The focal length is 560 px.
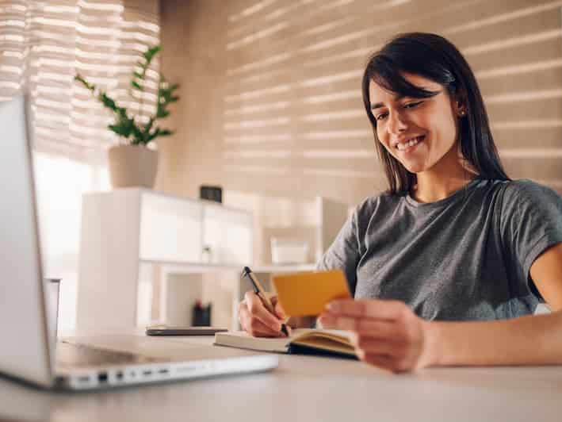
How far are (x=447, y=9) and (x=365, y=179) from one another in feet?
3.31

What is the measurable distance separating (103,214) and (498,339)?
8.22ft

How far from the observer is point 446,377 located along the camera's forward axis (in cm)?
65

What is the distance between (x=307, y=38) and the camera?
3.48 m

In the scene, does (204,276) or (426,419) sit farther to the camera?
(204,276)

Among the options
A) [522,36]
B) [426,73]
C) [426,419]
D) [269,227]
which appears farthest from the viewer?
[269,227]

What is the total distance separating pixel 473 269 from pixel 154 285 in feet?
8.94

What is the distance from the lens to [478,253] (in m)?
1.26

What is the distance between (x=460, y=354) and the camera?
27.9 inches

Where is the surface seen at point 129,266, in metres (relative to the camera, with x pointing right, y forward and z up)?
(-0.75, 2.76, -0.28)

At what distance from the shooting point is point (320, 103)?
3392 mm

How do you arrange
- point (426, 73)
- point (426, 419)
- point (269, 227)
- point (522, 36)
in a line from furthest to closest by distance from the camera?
1. point (269, 227)
2. point (522, 36)
3. point (426, 73)
4. point (426, 419)

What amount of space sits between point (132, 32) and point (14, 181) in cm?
350

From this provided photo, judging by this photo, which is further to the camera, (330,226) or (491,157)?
(330,226)

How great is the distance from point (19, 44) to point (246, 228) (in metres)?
1.62

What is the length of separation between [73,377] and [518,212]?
96 centimetres

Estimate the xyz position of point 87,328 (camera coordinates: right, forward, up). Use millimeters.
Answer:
(-483, 1386, -294)

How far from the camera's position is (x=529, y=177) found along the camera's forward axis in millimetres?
2705

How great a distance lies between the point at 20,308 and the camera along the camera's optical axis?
484 mm

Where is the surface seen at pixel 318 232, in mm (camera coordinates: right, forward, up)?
(187, 2796, -106)

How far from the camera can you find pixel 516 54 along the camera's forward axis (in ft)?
9.20

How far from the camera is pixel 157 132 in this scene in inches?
119

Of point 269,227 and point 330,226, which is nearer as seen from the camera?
point 330,226
